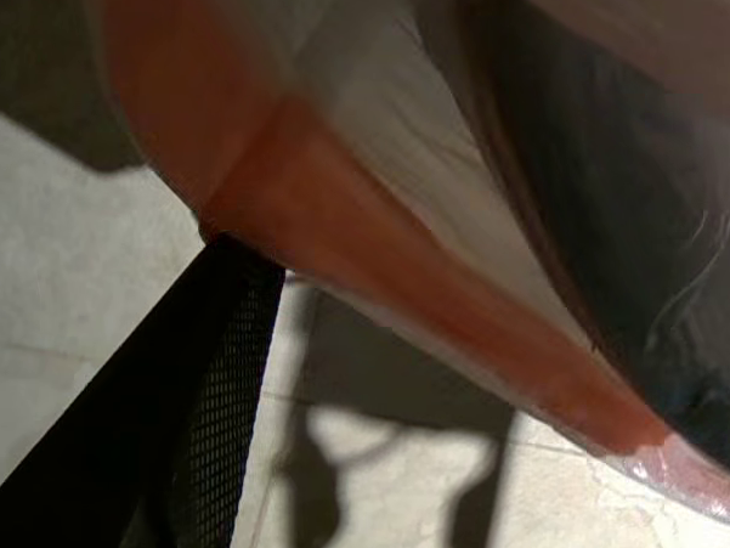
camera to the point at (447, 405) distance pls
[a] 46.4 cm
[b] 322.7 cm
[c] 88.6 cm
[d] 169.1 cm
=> a
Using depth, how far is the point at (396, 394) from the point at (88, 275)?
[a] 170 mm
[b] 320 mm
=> a
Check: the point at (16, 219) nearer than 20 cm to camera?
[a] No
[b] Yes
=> a
